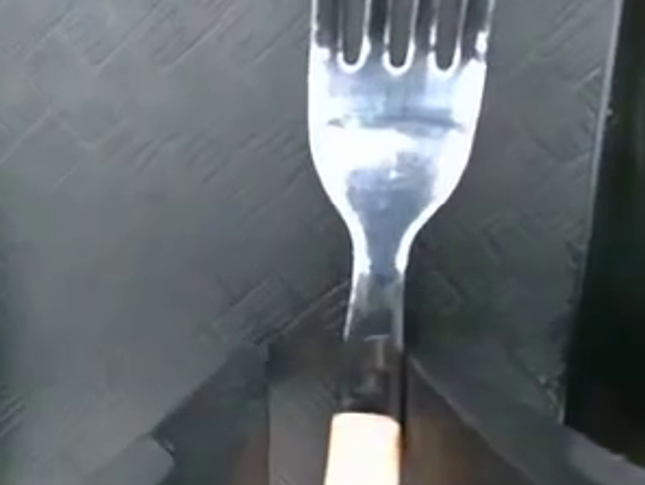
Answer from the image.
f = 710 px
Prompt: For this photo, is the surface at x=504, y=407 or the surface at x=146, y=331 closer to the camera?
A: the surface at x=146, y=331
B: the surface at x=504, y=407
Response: B: the surface at x=504, y=407

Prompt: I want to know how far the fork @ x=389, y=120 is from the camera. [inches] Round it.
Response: 4 inches

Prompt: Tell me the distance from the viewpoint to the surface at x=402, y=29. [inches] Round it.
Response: 4 inches

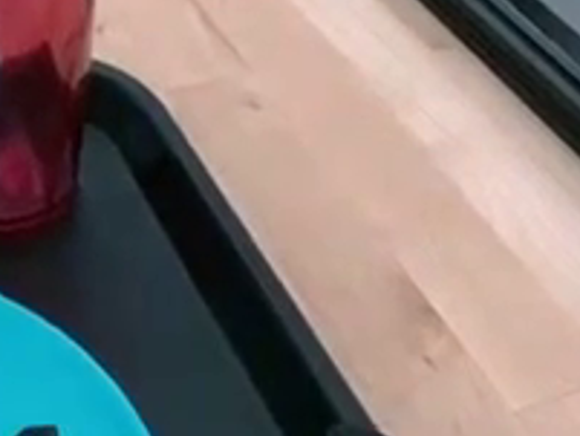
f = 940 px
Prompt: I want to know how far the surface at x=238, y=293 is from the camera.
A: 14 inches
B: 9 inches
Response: A: 14 inches

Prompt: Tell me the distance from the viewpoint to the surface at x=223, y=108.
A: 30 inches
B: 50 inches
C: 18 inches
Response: C: 18 inches

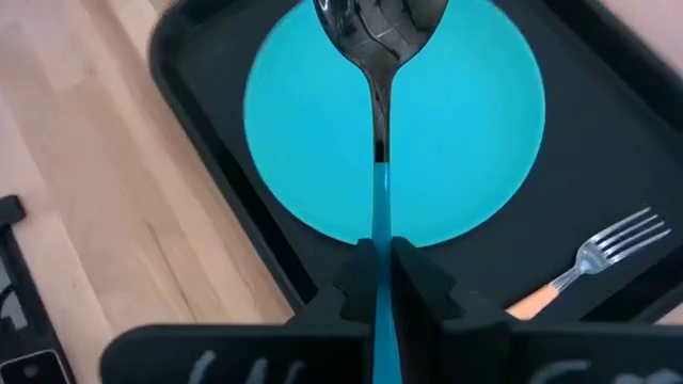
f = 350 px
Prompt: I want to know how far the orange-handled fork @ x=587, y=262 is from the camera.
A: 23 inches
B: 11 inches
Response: B: 11 inches

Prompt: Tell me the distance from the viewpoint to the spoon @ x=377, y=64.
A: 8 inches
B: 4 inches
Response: B: 4 inches

